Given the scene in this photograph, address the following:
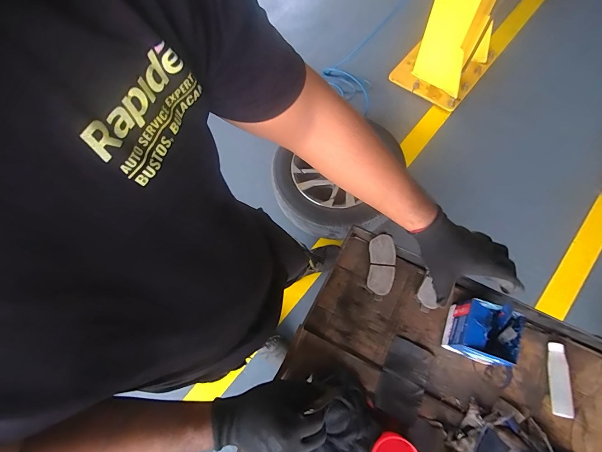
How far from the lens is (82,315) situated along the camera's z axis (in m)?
0.219

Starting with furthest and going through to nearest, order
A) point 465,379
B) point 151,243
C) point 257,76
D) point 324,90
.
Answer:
point 465,379 > point 324,90 > point 257,76 > point 151,243

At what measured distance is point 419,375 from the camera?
52.3cm

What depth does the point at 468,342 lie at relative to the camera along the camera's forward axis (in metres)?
0.470

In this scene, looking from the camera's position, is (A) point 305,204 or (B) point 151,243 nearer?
(B) point 151,243

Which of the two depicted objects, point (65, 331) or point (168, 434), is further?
point (168, 434)

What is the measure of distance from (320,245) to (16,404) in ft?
4.175

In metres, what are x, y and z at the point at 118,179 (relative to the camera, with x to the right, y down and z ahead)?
(-0.119, -0.030, 0.209)

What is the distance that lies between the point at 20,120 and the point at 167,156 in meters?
0.084

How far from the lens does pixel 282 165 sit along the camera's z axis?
146.5cm

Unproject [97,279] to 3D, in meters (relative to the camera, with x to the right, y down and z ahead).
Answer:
(-0.139, 0.036, 0.219)

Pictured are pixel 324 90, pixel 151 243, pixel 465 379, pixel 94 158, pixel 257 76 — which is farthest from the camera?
pixel 465 379

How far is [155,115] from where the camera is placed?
0.216 metres

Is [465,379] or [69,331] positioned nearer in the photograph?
[69,331]

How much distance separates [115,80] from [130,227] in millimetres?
95

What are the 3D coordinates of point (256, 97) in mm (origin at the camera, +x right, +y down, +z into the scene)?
(-41, -120, 300)

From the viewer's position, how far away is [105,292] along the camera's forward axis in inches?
9.00

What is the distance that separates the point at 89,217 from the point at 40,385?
11.7 cm

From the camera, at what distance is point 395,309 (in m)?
0.564

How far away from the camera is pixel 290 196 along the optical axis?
1.370 metres

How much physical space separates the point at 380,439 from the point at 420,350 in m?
0.152

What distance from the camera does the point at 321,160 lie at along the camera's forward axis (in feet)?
1.370

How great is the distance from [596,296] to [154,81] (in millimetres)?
2053
